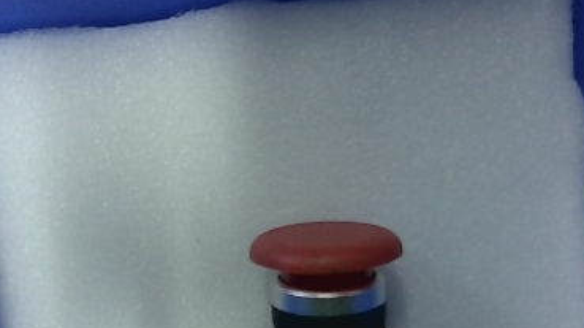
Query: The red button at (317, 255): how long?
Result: I'd put the red button at (317, 255) at 36 mm.
